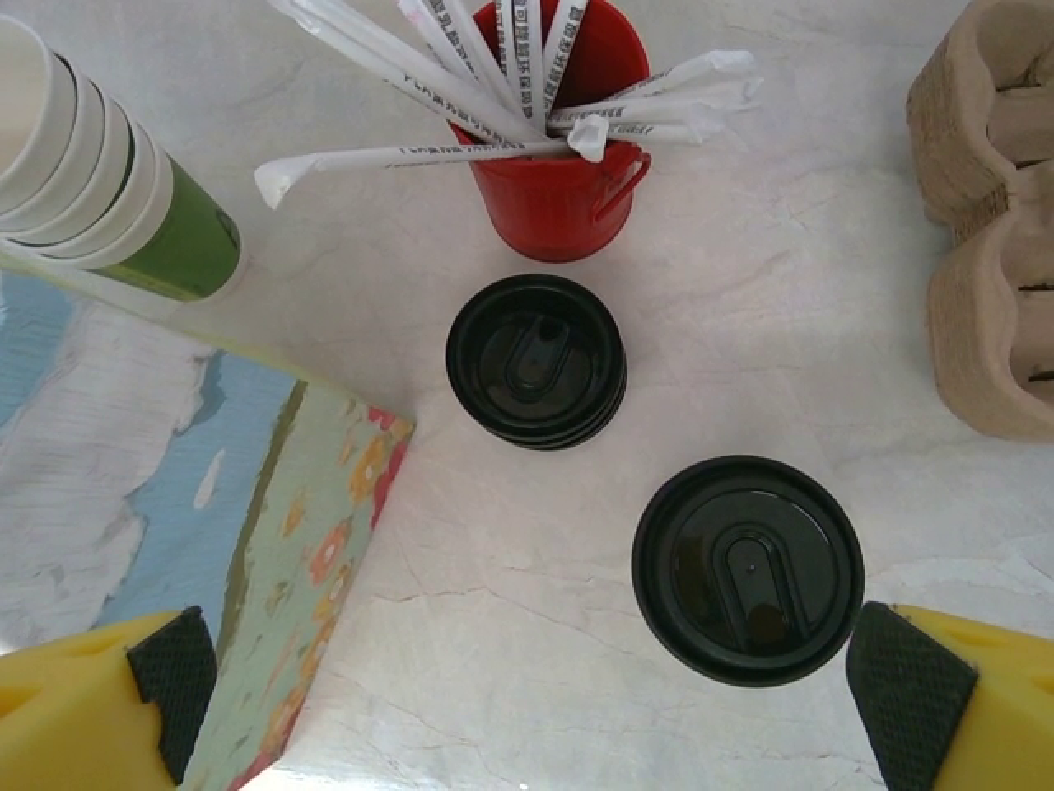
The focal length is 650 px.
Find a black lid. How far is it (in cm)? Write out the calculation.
Location: (748, 561)
Edges: (703, 673), (791, 469)
Span in the image = √((791 − 703)² + (673 − 469)²) = 222 px
Physical span ≈ 8.7 cm
Depth = focal length × physical span / span in the image = 650 × 8.7 / 222 = 25.5 cm
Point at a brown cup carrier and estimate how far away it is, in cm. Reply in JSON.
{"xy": [982, 94], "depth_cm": 29.7}
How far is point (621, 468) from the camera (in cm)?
37.5
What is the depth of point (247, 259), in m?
0.428
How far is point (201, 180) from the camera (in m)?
0.444
